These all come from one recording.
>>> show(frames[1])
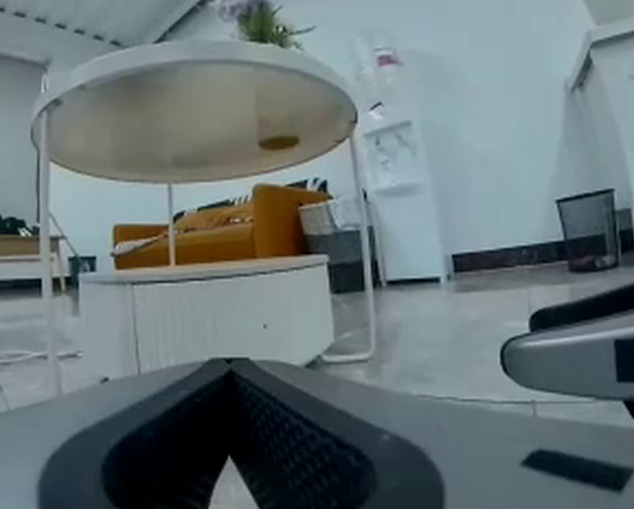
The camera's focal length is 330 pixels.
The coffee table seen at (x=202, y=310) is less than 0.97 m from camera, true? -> yep
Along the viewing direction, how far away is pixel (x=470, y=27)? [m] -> 1.57 m
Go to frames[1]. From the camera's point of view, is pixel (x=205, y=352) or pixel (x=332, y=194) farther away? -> pixel (x=332, y=194)
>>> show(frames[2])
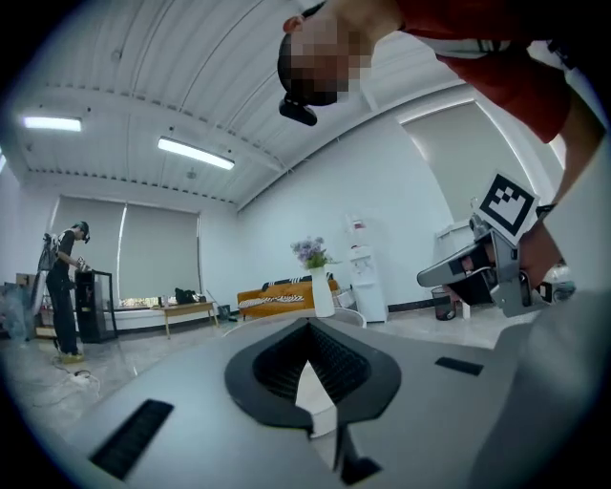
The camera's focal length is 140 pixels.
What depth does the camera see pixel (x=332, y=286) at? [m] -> 1.95 m
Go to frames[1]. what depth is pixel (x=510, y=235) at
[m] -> 1.65 m
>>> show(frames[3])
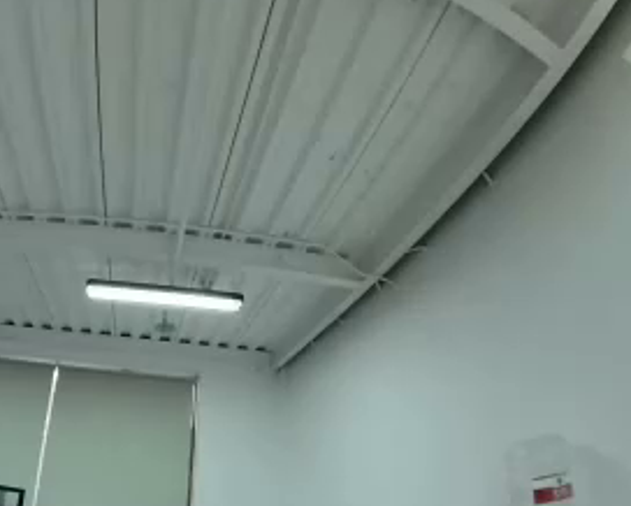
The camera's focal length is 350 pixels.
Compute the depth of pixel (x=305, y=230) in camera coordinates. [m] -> 2.63 m
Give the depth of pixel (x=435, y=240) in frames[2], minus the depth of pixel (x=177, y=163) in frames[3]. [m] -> -0.66 m
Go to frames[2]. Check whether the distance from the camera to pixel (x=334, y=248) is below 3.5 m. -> yep
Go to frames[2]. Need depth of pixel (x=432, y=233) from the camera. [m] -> 1.34 m
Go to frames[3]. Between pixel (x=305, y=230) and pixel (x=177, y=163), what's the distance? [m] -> 1.03 m
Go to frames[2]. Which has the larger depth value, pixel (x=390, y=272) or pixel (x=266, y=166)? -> pixel (x=266, y=166)
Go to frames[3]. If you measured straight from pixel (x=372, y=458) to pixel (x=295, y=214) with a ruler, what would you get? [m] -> 1.86 m
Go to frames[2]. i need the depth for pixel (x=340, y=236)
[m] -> 2.05 m
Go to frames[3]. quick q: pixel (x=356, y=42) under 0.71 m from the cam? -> nope
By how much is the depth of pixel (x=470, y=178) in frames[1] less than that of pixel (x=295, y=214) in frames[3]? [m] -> 0.78 m
